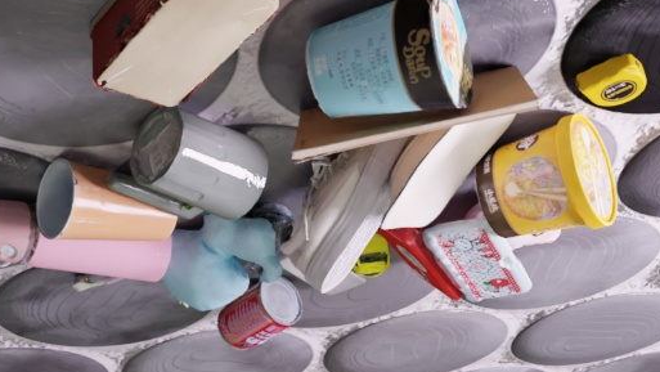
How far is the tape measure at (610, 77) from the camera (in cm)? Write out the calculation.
Edges: (578, 93), (642, 63)
True size ≈ 6.8 cm
Size in pixels = √((642 - 578)² + (93 - 63)²) = 71 px
Focal length ≈ 1180 px
Distance from the camera = focal length × true size / size in pixels = 1180 × 6.8 / 71 = 113.0 cm
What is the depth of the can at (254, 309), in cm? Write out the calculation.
Edges: (222, 338), (297, 289)
True size ≈ 11.0 cm
Size in pixels = √((297 - 222)² + (338 - 289)²) = 90 px
Distance from the camera = focal length × true size / size in pixels = 1180 × 11.0 / 90 = 144.2 cm
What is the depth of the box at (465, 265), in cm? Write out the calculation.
Edges: (382, 233), (531, 286)
True size ≈ 17.8 cm
Size in pixels = √((531 - 382)² + (286 - 233)²) = 158 px
Distance from the camera = focal length × true size / size in pixels = 1180 × 17.8 / 158 = 132.9 cm
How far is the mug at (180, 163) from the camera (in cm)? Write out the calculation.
Edges: (132, 141), (262, 196)
True size ≈ 13.3 cm
Size in pixels = √((262 - 132)² + (196 - 141)²) = 141 px
Distance from the camera = focal length × true size / size in pixels = 1180 × 13.3 / 141 = 111.3 cm
